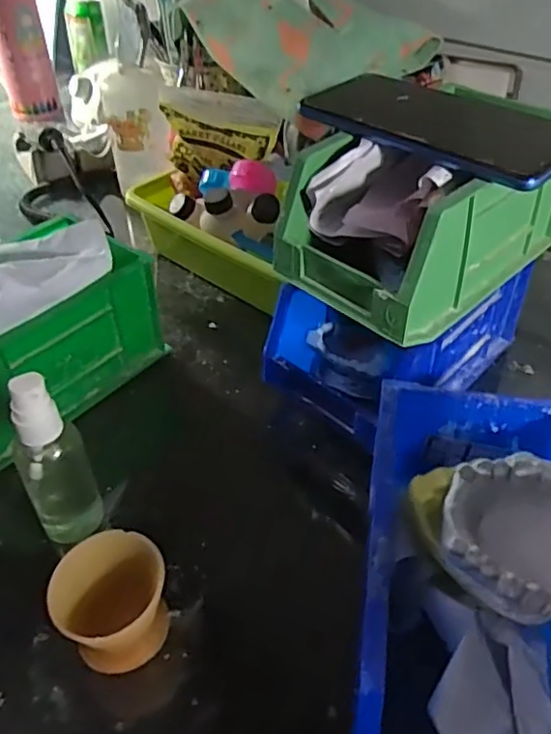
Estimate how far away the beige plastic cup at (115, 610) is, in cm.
30.1
